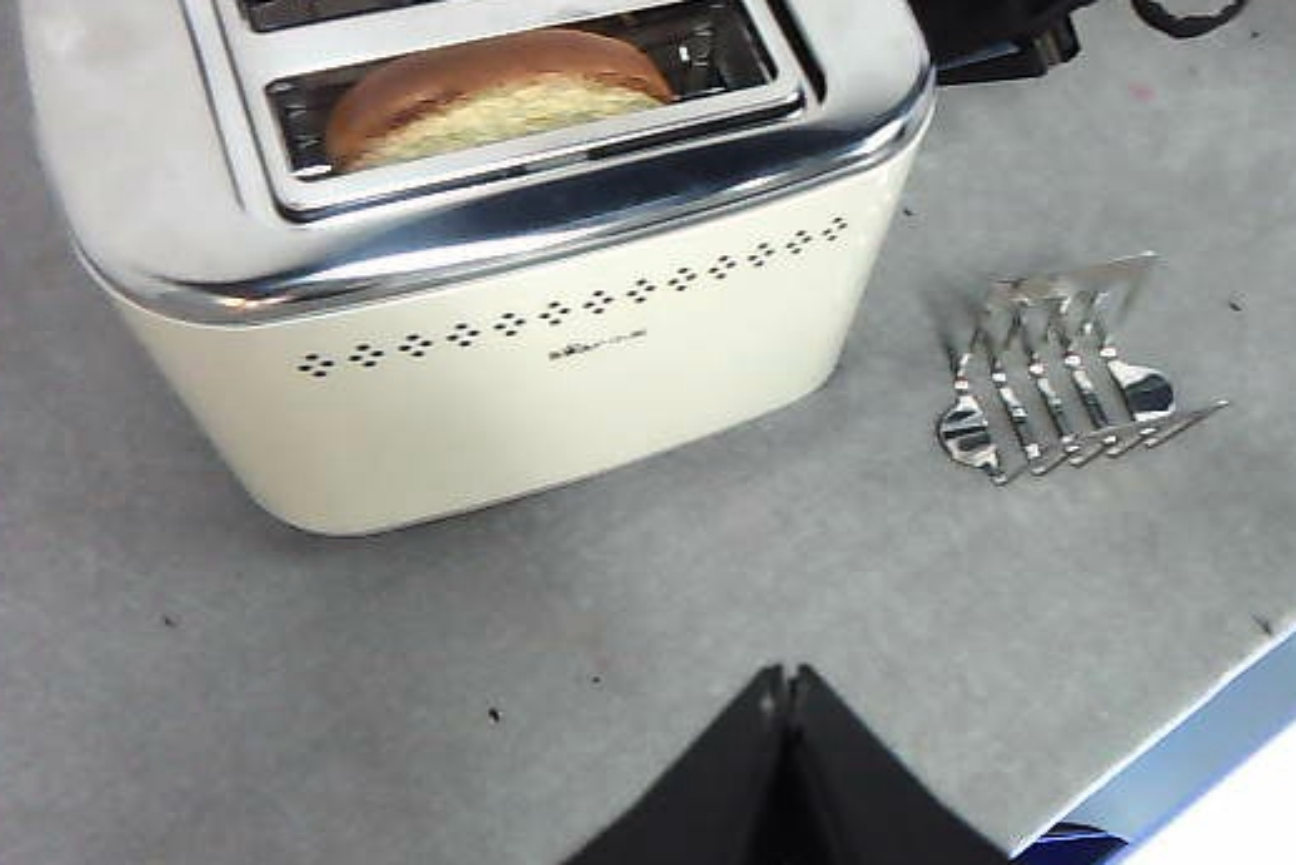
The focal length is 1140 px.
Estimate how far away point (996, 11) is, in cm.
49.1
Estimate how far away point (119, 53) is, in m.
0.30
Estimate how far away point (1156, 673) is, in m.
0.47
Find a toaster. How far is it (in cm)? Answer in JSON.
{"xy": [402, 344], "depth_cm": 31.6}
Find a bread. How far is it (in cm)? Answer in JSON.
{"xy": [520, 83], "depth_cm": 31.9}
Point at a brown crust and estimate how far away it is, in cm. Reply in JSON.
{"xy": [419, 83], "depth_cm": 31.3}
